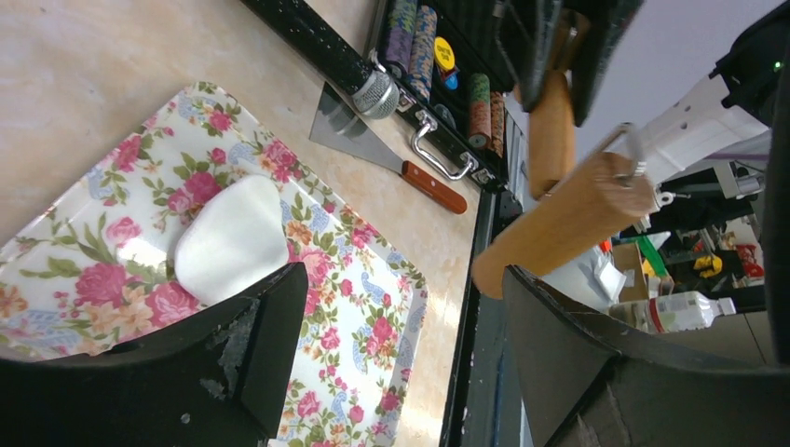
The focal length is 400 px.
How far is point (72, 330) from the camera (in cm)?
21.6
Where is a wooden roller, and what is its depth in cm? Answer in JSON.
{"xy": [593, 205], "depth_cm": 15.3}
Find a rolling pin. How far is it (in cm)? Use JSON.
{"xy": [552, 139], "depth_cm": 21.6}
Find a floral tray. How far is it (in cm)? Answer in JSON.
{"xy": [91, 292], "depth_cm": 22.7}
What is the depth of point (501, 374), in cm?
52.2
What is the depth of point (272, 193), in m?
0.314
